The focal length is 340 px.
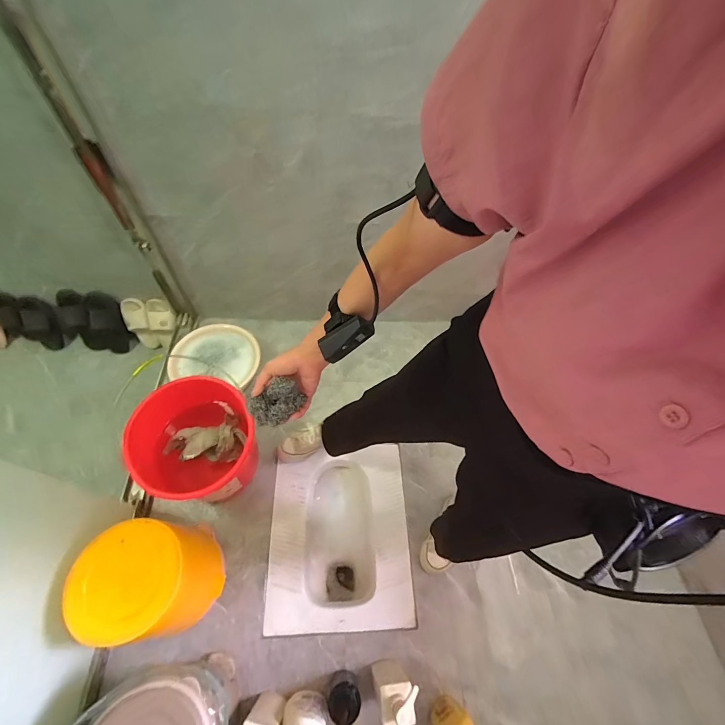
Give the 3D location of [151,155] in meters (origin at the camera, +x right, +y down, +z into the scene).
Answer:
(-0.552, -0.542, 0.888)

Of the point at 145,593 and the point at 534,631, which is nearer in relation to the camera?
the point at 145,593

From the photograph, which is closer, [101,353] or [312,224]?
[312,224]

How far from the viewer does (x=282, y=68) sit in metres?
0.768

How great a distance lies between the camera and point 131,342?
1498mm

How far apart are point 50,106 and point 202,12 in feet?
1.451

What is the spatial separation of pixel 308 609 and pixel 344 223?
1180 mm

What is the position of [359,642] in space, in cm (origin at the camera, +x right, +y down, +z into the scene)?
(-0.9, 77.2, 93.9)

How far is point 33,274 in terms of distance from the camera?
3.891 feet

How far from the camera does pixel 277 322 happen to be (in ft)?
4.972

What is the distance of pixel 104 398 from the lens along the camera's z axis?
128.4 cm

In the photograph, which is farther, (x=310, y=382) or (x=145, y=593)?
(x=145, y=593)

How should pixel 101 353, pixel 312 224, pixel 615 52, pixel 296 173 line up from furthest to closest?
1. pixel 101 353
2. pixel 312 224
3. pixel 296 173
4. pixel 615 52

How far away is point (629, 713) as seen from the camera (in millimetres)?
961

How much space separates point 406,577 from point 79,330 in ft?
4.982

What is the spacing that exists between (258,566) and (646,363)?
1163 mm

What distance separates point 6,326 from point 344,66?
1655 mm

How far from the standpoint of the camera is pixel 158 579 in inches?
28.85

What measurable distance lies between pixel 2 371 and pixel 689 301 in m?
2.204

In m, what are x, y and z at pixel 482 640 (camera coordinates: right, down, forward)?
(0.341, 0.787, 0.964)

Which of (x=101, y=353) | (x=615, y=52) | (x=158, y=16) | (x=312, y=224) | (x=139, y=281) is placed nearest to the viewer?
(x=615, y=52)

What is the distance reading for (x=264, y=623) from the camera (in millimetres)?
941

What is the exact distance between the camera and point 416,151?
0.916m
